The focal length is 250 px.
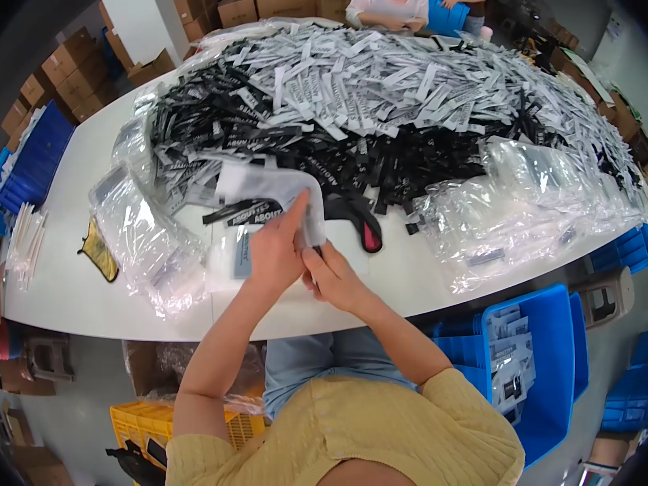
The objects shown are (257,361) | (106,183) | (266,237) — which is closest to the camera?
(266,237)

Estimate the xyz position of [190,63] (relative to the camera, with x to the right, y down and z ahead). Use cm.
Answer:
(-52.9, -71.6, 68.9)

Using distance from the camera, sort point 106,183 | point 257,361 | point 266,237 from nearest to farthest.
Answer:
point 266,237, point 106,183, point 257,361

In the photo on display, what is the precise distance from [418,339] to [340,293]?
0.150m

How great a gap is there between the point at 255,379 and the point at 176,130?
75.5cm

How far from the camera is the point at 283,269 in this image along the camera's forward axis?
1.015 feet

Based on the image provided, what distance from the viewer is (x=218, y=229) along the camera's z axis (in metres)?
0.502

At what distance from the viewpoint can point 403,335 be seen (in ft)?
1.100

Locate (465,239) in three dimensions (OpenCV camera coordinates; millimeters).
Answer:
(245, -6, 384)

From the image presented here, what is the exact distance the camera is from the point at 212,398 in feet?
0.848

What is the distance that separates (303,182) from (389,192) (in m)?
0.235

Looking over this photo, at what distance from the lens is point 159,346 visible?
621 mm

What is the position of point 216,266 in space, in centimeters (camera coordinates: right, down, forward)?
(-20.3, 4.5, 43.9)

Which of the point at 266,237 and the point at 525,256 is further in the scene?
the point at 525,256

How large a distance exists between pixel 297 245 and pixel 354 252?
0.501 feet

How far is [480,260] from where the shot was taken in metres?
0.408

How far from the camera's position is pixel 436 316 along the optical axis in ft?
2.503

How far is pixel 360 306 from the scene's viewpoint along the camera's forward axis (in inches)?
12.36

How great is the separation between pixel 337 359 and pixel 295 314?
174mm

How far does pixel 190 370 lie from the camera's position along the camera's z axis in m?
0.265

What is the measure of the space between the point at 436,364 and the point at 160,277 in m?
0.482

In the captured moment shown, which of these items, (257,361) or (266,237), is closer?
(266,237)
